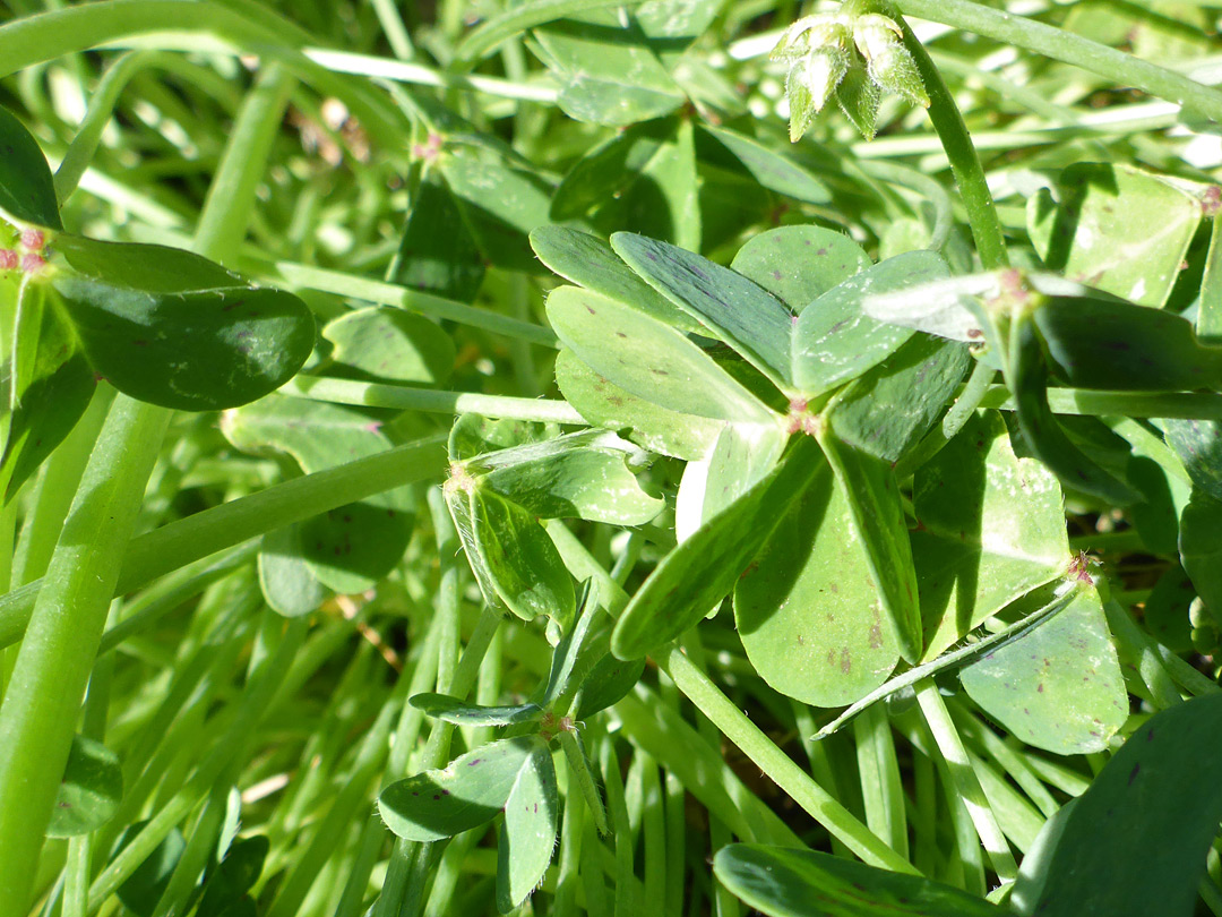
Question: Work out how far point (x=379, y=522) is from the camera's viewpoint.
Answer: ~3.9 in

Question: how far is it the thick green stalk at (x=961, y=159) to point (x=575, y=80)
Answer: ~1.5 in

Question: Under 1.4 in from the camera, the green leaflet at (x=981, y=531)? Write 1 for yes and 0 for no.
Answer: 0

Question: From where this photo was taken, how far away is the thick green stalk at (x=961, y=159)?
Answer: ~2.9 in

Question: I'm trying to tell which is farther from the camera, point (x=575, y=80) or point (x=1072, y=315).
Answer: point (x=575, y=80)

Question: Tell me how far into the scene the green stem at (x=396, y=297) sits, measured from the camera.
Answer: ~3.8 in

